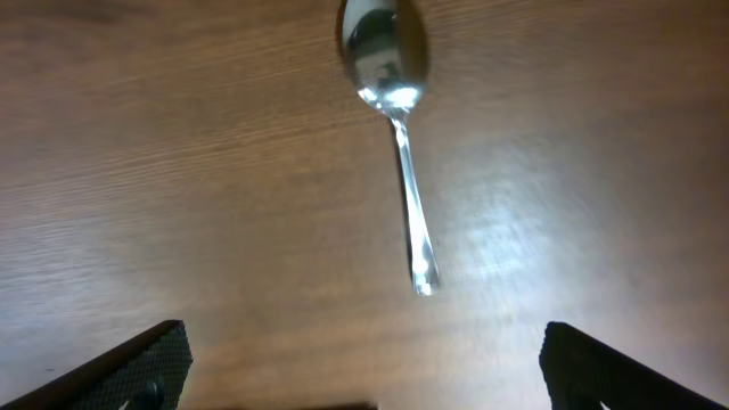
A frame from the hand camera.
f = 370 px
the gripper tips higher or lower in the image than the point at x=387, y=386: Higher
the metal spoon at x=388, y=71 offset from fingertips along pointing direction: 11.8 cm
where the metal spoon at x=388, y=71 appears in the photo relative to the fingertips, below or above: Above
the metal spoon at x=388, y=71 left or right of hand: Right
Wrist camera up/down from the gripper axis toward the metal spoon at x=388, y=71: Up
